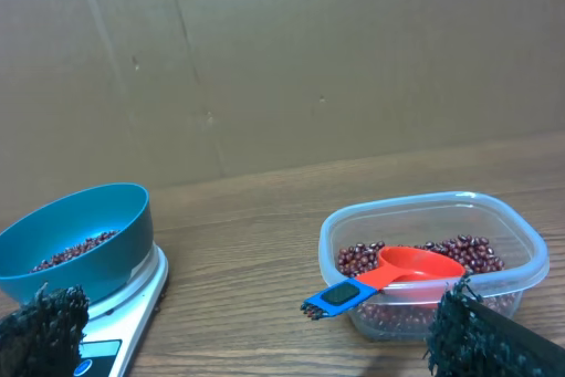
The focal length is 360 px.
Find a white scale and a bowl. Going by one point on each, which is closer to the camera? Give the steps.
White scale: at (119, 315), depth ≈ 34.8 cm
Bowl: at (107, 207), depth ≈ 44.5 cm
Compare the depths: 34.8 < 44.5
Closer: white scale
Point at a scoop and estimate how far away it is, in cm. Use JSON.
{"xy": [410, 264], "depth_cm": 28.2}
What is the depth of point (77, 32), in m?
0.581
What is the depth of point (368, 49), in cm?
54.0
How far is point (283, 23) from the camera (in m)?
0.539
